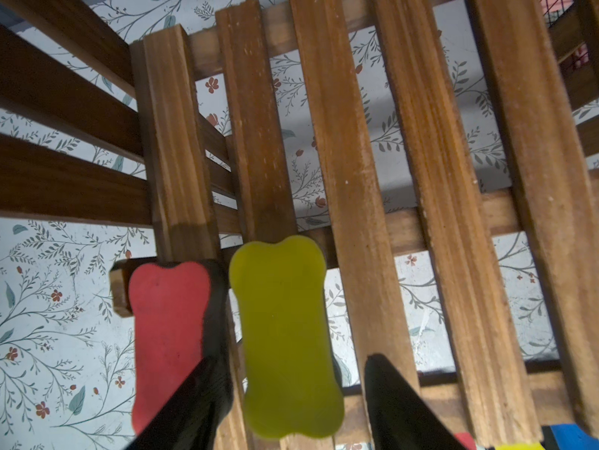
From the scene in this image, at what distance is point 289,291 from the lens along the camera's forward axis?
0.319ft

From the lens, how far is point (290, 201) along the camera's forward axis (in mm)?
117

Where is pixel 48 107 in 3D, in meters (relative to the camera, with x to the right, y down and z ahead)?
(-0.092, -0.040, 0.088)

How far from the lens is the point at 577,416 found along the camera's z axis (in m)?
0.102

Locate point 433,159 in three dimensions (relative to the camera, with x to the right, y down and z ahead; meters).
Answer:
(0.056, -0.026, 0.108)

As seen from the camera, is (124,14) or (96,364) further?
(124,14)

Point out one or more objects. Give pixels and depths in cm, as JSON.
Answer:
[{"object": "yellow eraser", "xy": [281, 311], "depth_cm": 9.7}, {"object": "red eraser", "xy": [164, 332], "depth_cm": 10.2}]

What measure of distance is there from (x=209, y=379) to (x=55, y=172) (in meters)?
0.086

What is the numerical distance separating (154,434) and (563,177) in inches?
6.16

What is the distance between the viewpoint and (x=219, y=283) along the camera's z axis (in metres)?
0.105

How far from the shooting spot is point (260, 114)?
0.120 meters

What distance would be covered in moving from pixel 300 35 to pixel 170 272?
0.117m

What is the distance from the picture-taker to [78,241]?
296mm

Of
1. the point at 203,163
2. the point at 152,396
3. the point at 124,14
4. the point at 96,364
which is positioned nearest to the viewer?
the point at 152,396

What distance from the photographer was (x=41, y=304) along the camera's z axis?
0.971ft

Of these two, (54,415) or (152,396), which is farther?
(54,415)

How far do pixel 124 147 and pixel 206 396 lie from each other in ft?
0.356

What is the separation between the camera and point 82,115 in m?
0.100
